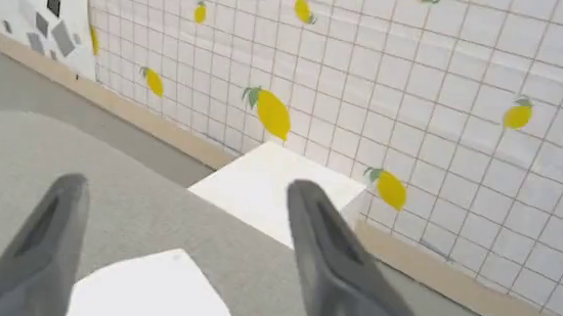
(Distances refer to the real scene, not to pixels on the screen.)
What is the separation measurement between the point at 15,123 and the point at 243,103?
537 millimetres

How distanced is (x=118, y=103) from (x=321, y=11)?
65.4 centimetres

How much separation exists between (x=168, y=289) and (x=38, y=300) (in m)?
0.248

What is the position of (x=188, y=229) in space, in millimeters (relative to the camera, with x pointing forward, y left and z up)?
(460, 85, -66)

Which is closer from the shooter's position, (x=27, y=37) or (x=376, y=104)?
(x=376, y=104)

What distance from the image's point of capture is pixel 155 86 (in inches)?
46.64

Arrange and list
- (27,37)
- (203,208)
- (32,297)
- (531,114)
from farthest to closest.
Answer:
(27,37) → (531,114) → (203,208) → (32,297)

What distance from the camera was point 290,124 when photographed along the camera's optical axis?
1.006 m

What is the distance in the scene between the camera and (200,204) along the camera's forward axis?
50.1cm

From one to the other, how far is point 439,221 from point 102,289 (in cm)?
71.1

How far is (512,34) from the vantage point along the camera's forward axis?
0.746 m

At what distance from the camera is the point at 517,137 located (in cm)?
79.3

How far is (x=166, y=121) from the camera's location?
1213 millimetres

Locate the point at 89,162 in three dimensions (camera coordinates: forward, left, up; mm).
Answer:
(527, 209, -5)

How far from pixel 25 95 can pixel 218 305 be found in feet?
4.208

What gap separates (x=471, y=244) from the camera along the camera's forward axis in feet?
2.947

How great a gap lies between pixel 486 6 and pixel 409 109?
0.188 m

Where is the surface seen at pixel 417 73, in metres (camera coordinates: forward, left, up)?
(0.836, -0.202, 0.131)

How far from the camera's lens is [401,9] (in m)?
0.809

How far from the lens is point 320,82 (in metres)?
0.933

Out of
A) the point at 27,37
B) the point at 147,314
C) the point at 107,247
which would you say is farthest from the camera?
the point at 27,37

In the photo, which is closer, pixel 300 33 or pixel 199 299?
pixel 199 299

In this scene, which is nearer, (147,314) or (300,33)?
(147,314)
